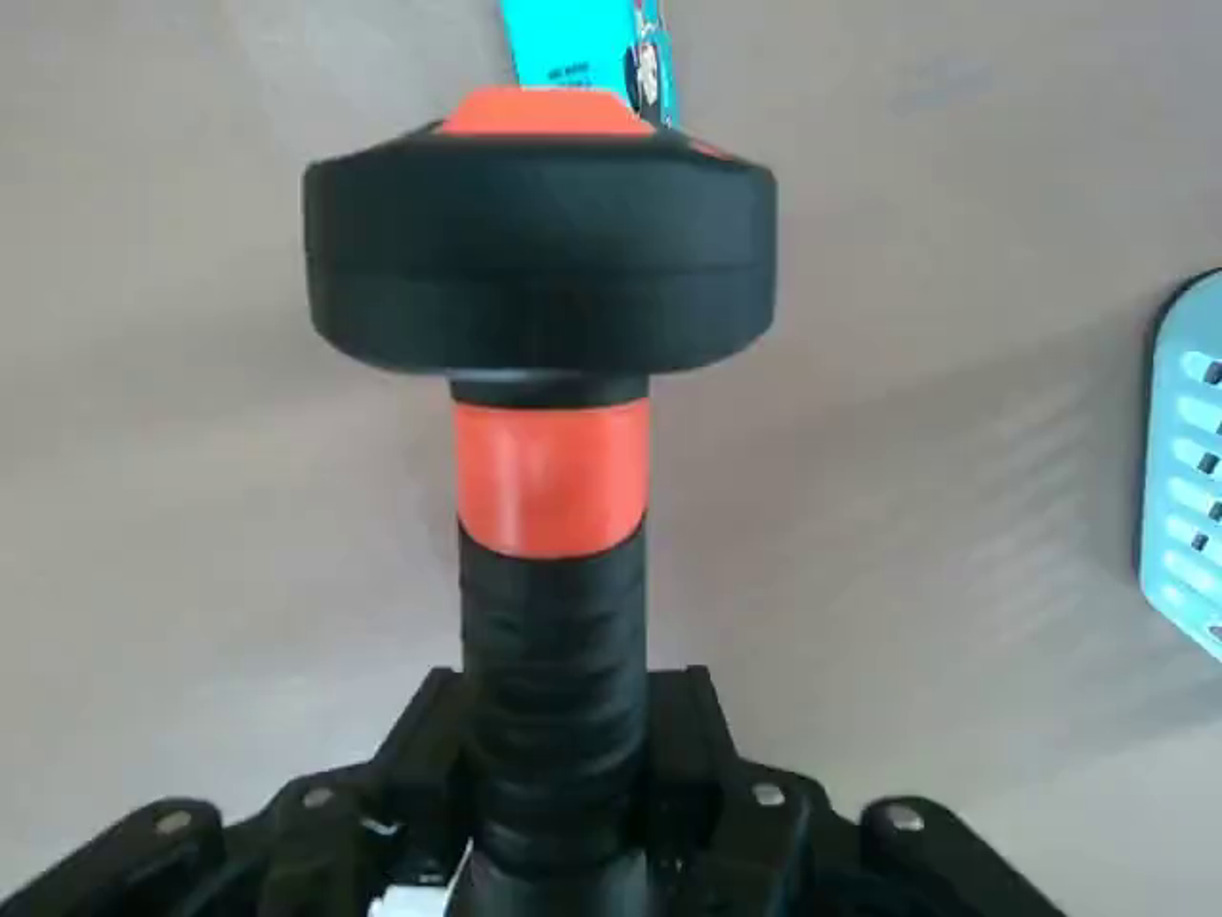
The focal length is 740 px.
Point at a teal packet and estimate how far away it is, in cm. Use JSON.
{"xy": [583, 41], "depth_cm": 22.2}
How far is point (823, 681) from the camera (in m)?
0.356
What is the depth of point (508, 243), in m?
0.072
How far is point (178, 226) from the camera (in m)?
0.233
